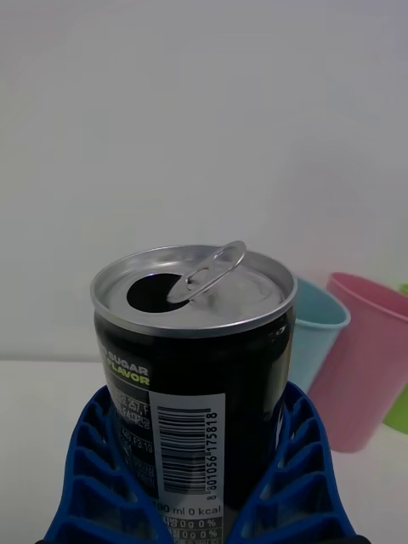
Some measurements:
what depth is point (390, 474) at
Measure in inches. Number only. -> 18.5
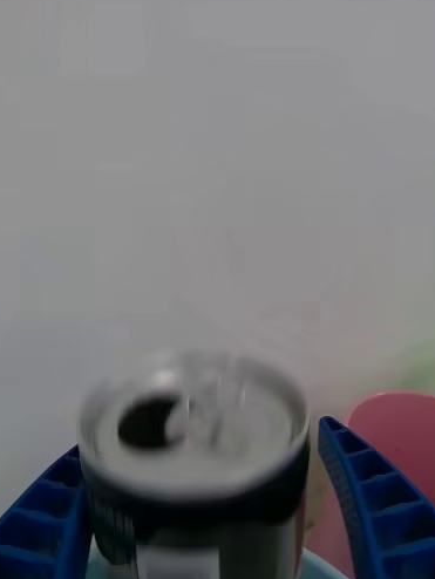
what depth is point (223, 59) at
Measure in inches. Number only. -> 8.9
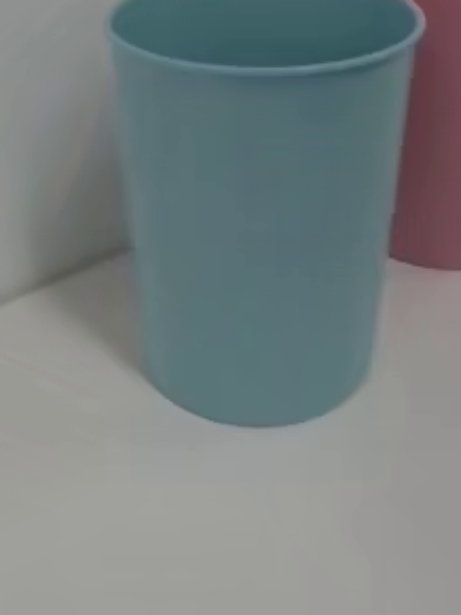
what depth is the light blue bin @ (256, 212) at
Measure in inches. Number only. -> 15.9
